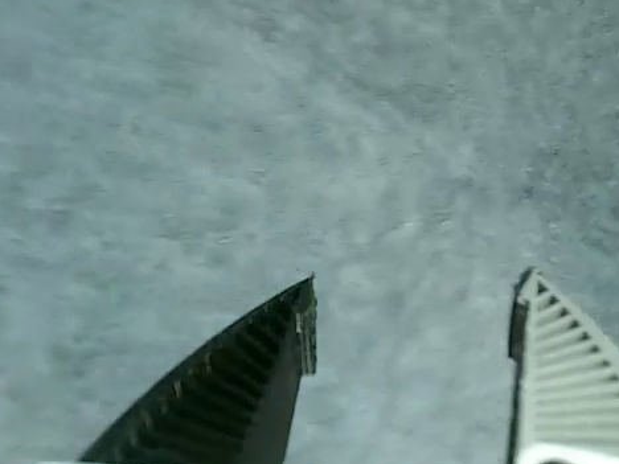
[request] Guess how far the spot at column 467, row 204 is from the lens.
A) 4.6 cm
B) 20.6 cm
C) 9.7 cm
[reply] B)
[request] Give me the range from the camera to the spot at column 128, row 127.
A) 20.9 cm
B) 31.4 cm
[reply] A)
[request] What's the depth of the spot at column 586, row 358 in this frame?
A) 5.5 cm
B) 9.8 cm
[reply] B)
[request] Could you check which is nearer to the camera, the spot at column 351, row 9 or the spot at column 427, row 428?
A) the spot at column 351, row 9
B) the spot at column 427, row 428
[reply] A)
